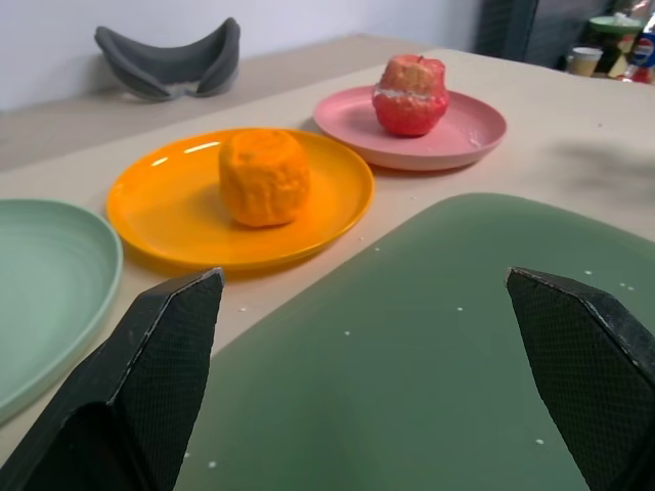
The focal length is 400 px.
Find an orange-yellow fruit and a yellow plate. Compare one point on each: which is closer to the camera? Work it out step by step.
Orange-yellow fruit: at (264, 169), depth ≈ 25.4 cm
Yellow plate: at (165, 209), depth ≈ 30.2 cm
Compare the depths: 25.4 < 30.2
Closer: orange-yellow fruit
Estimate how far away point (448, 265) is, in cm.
25.3
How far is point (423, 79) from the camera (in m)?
0.368
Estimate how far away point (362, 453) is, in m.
0.159
